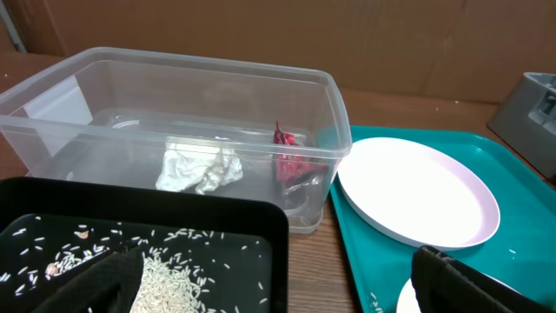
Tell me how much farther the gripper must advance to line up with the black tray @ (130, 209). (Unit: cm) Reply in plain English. In the gripper's forward direction, the gap from the tips to the black tray @ (130, 209) measures 14.8 centimetres.
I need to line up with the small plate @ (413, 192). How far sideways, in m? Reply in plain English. The side offset from the fingertips to the small plate @ (413, 192) works out to 0.169 metres right.
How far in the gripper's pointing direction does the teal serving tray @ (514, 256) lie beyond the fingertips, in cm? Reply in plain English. Projected onto the approach axis, the distance from the fingertips to the teal serving tray @ (514, 256) comes to 14.9 centimetres.
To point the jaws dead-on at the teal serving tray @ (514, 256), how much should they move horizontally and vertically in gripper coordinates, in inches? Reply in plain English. To center the teal serving tray @ (514, 256) on the tool axis, the gripper moves 9.8 inches right and 6.0 inches down.
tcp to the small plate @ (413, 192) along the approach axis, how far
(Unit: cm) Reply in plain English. Looking down the gripper's axis, the fingertips are behind the small plate @ (413, 192) by 22.7 centimetres.
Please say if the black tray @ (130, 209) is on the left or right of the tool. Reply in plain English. Horizontally, the black tray @ (130, 209) is offset from the gripper to the left.
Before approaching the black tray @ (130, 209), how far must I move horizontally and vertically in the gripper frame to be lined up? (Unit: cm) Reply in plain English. Aligning the claw with the black tray @ (130, 209) in the tool frame takes 14.2 centimetres left and 9.1 centimetres down.
